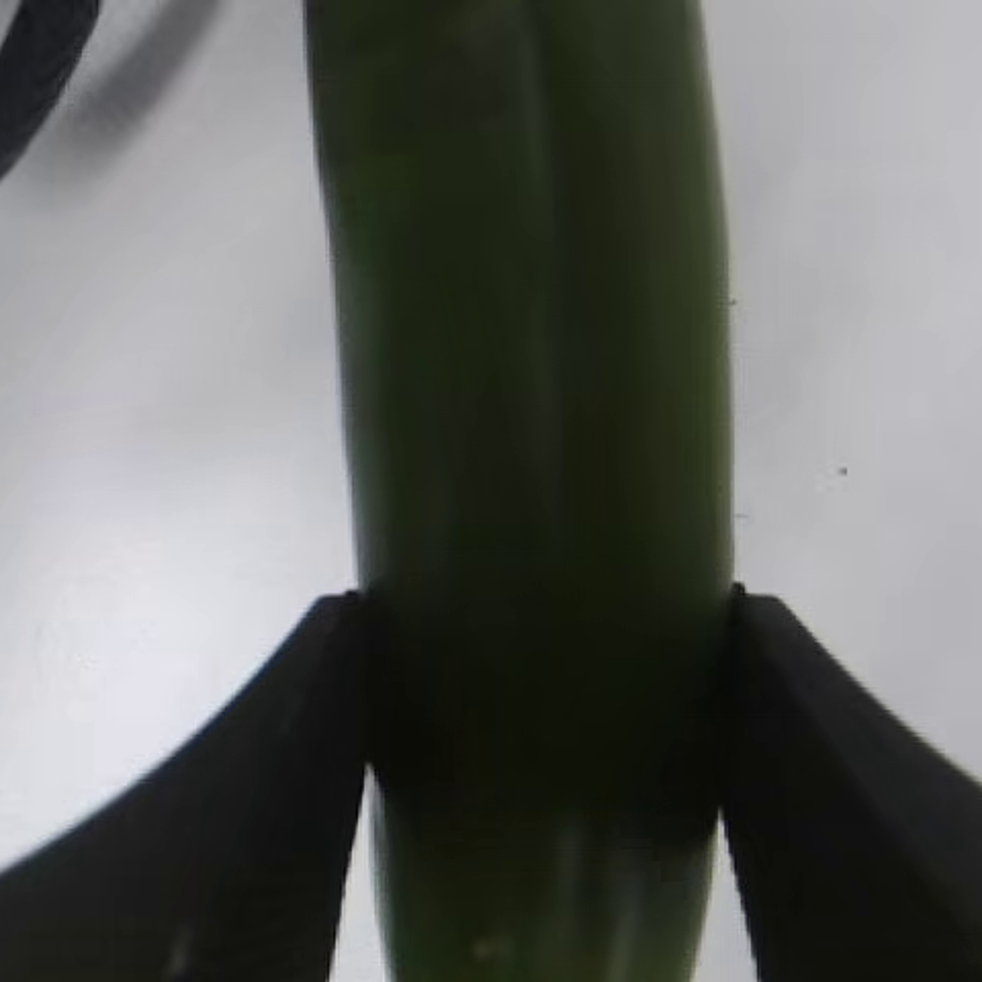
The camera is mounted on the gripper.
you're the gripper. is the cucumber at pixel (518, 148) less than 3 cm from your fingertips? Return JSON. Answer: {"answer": false}
